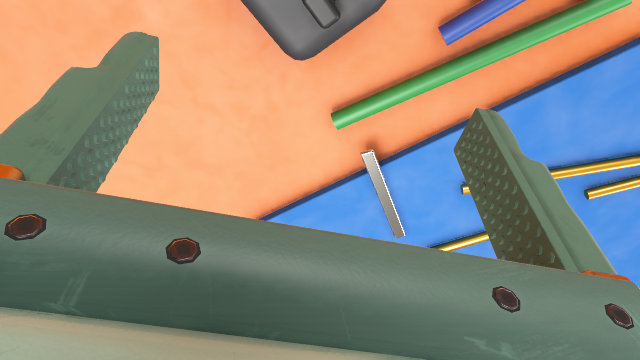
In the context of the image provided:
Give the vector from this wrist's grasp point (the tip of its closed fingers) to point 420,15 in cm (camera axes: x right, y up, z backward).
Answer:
(8.4, 10.9, -20.2)

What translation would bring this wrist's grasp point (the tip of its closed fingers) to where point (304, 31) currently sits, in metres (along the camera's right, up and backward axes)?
(-0.012, 0.083, -0.167)

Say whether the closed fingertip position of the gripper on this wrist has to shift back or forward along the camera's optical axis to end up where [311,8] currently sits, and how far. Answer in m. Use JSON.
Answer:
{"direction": "forward", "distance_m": 0.147}

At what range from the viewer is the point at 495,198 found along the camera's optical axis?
128 millimetres

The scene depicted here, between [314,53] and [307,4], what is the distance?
46 mm

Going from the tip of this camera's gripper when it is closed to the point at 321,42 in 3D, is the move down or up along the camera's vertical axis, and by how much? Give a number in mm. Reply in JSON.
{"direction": "up", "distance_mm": 77}

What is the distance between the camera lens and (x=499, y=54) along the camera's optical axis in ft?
1.176

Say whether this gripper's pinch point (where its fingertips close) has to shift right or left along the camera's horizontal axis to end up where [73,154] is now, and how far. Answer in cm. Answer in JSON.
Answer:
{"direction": "left", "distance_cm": 5.2}

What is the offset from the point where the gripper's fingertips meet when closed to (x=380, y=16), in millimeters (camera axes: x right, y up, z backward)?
(51, 108, -201)

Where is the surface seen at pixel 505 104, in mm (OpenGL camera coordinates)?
(177, 72, -400)

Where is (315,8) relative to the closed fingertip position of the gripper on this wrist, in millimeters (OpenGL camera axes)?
(-3, 92, -146)

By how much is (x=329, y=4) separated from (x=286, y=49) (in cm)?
5.3

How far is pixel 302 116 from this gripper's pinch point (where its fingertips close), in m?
0.265

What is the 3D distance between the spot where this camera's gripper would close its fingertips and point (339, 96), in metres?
0.255

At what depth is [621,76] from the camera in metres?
0.380

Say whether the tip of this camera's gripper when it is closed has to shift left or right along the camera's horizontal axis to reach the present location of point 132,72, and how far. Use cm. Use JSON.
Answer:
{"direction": "left", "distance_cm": 5.2}

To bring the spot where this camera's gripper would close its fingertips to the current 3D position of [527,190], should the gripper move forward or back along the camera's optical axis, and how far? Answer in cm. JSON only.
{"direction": "back", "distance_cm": 3.3}

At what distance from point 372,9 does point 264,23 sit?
0.082 metres

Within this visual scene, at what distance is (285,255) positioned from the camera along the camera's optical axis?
0.063m

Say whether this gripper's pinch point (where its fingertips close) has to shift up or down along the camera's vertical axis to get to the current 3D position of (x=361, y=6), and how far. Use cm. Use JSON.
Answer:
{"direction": "up", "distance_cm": 9.8}
